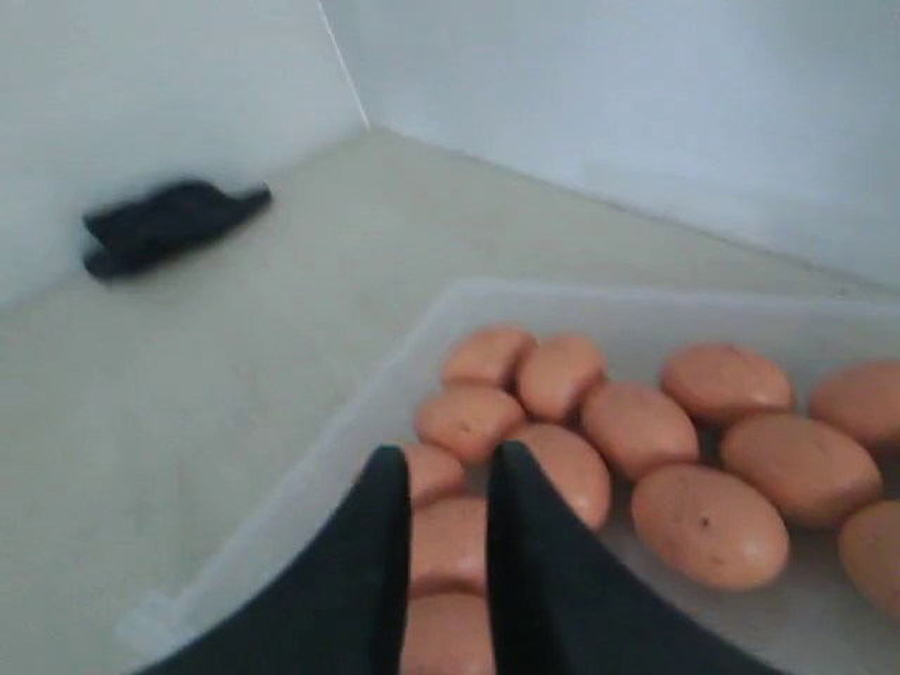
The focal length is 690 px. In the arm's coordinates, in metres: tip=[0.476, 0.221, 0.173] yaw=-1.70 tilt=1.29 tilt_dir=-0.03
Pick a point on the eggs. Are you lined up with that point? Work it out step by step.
Eggs: pixel (710, 522)
Spot straight below the gripper: below the image
Error right in the image ≈ 0.057 m
Error up in the image ≈ 0.076 m
Image right, in the arm's axes = (cos(yaw), sin(yaw)) = (cos(-1.70), sin(-1.70)) = (-0.129, -0.992)
Image up, in the arm's axes = (-sin(yaw), cos(yaw)) = (0.992, -0.129)
Move = error right × image right + error up × image up = 0.057 × (-0.129, -0.992) + 0.076 × (0.992, -0.129) = (0.068, -0.066) m
Target = tip + move = (0.476, 0.221) + (0.068, -0.066) = (0.544, 0.155) m
Length of the move = √(0.068² + (-0.066)²) = 0.095 m
Lined up (within 0.02 m)? 0.095 ≥ 0.02, so no
